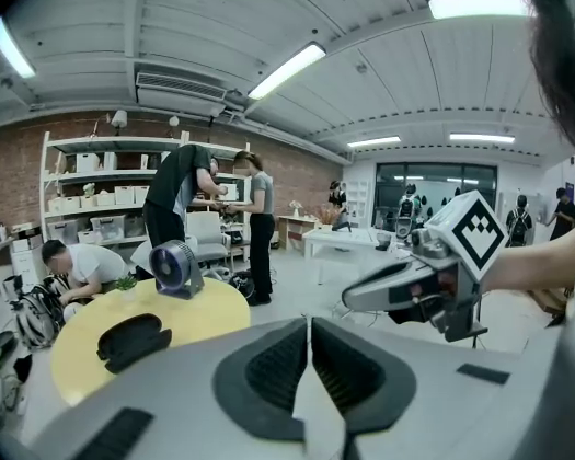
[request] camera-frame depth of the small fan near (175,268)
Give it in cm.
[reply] 46.9 centimetres from the camera.
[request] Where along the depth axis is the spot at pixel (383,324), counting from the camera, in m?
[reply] It's roughly 1.188 metres from the lens.
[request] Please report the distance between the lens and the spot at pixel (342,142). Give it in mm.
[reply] Depth: 4140 millimetres.
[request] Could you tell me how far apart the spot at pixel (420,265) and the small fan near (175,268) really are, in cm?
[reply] About 59.9 centimetres.
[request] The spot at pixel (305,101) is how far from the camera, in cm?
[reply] 247.1 centimetres or so.
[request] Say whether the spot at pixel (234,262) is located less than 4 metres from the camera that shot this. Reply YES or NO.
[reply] YES
